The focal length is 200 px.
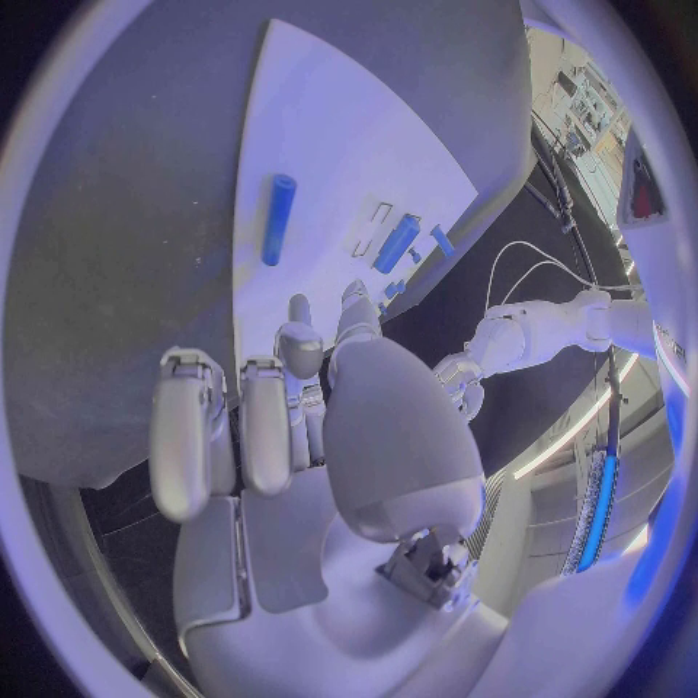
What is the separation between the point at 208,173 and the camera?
0.071 meters

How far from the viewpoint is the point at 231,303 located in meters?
0.156

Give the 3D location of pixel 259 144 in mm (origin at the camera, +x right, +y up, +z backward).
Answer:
(-42, 83, -74)

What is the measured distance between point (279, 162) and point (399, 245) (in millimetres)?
139

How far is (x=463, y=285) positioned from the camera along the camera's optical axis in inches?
27.03

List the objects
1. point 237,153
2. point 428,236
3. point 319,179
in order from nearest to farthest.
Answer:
point 237,153 → point 319,179 → point 428,236

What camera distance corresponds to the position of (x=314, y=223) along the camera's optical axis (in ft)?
0.466

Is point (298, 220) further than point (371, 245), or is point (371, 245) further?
point (371, 245)

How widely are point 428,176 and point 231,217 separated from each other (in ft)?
0.623

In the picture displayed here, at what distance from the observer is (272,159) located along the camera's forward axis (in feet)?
0.277

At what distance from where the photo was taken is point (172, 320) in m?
0.119

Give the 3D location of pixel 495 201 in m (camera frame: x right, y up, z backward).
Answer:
(0.390, 0.301, -0.358)

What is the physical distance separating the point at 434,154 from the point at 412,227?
0.215 ft

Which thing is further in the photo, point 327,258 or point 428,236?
point 428,236

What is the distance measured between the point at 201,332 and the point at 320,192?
0.463 feet

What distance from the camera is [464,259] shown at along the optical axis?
2.141 feet

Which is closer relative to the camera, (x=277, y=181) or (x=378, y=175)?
(x=277, y=181)

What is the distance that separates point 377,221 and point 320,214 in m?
0.058

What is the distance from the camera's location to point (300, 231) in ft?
0.461

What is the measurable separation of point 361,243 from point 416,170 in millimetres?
81

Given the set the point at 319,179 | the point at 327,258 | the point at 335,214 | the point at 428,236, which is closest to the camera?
the point at 319,179

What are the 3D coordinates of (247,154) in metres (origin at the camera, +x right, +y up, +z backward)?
(-0.048, 0.079, -0.075)

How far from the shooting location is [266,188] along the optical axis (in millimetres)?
96
